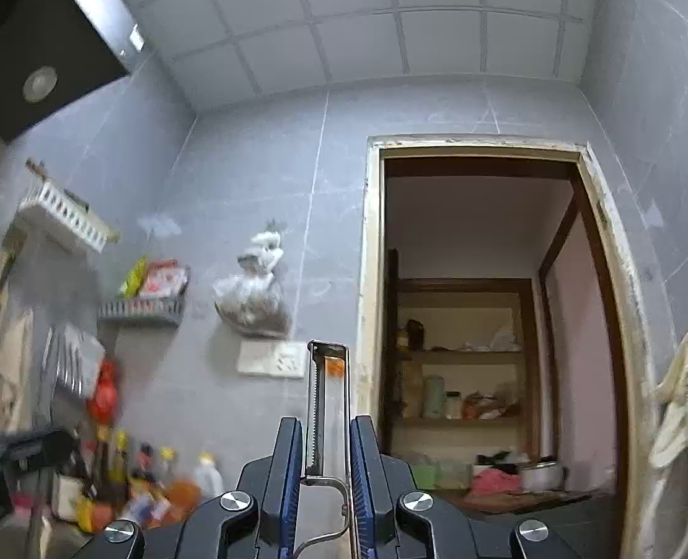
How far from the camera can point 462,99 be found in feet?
4.034

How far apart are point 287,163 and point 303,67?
17.92 inches

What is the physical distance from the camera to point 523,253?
87.56 inches

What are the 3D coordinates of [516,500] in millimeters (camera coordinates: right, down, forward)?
(609, 728, 1046)

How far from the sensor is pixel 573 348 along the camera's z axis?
1.540 m

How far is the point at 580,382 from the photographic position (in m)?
1.419

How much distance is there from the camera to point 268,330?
910 mm

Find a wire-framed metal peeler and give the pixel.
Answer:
[327, 405]

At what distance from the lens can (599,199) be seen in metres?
0.968

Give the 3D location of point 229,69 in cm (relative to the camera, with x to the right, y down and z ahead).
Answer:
(-43.4, -85.5, 131.4)

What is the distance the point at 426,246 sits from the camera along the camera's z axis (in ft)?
7.678

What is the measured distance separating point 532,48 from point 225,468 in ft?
5.491

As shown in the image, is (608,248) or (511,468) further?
(511,468)

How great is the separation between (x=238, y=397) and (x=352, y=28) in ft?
4.119

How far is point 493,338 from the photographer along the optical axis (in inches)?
85.05

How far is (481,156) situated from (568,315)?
0.968 metres

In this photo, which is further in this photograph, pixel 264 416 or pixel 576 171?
pixel 576 171

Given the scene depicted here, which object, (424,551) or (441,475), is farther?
(441,475)
